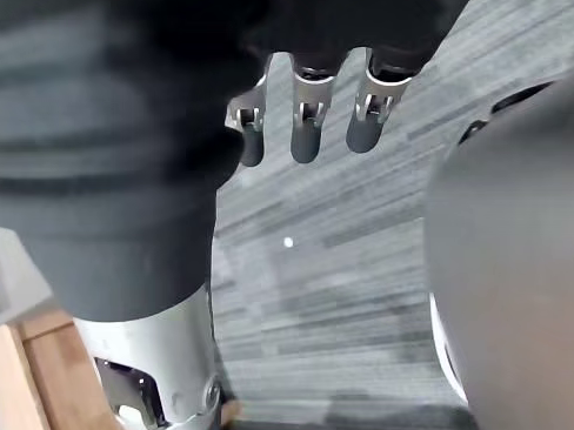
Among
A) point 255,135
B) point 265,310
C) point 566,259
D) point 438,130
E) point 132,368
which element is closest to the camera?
point 132,368

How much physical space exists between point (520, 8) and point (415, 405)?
0.615m

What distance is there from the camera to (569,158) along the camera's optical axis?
4.20 inches

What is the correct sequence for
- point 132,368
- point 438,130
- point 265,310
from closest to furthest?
1. point 132,368
2. point 438,130
3. point 265,310

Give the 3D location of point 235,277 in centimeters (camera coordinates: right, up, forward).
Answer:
(-12.0, -14.8, 82.1)

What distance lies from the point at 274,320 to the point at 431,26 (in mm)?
747

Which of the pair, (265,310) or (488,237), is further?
(265,310)

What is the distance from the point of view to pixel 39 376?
60.4 cm

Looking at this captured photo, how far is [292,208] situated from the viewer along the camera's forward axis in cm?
71.9

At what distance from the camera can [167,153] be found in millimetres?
54

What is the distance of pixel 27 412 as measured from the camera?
1.997ft

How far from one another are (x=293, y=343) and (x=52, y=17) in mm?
777

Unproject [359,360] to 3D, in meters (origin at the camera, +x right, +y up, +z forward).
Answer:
(0.137, -0.277, 0.675)

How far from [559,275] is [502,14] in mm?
535

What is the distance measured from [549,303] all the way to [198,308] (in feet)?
0.324

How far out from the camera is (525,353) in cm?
11.3

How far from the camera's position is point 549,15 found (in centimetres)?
48.6

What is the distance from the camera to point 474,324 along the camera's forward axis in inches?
5.12

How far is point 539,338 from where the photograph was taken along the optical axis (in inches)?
4.30

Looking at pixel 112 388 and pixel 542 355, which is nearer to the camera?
pixel 112 388

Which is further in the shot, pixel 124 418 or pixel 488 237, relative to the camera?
pixel 488 237

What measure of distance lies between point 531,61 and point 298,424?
775 mm

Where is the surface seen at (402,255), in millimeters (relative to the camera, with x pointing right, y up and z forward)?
(192, -68, 609)
